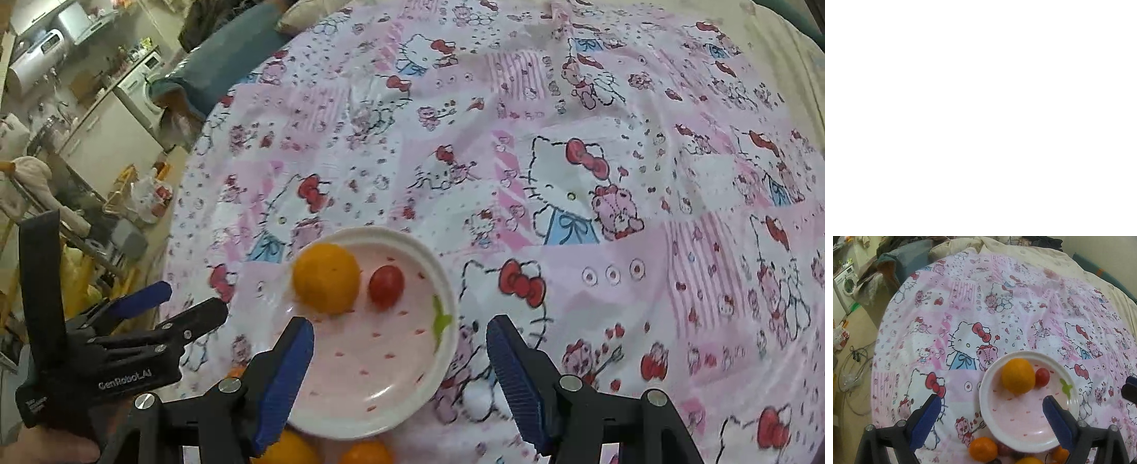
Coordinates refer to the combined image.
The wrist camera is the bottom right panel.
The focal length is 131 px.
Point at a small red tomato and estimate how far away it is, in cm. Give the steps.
Position in the image: (1042, 376)
Edges: (1042, 387), (1043, 367)
Span in pixels = √((1043 - 1042)² + (387 - 367)²) = 20 px
Physical span ≈ 3.9 cm
Distance from the camera = focal length · physical span / span in pixels = 131 · 3.9 / 20 = 25.5 cm
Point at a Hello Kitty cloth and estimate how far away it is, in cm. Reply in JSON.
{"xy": [1011, 309], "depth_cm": 34.1}
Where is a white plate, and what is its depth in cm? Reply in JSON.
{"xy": [1033, 444], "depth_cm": 17.2}
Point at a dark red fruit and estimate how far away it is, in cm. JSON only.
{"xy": [1003, 449], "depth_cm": 16.8}
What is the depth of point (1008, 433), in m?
0.187
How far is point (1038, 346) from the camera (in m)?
0.300
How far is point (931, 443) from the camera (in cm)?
15.6
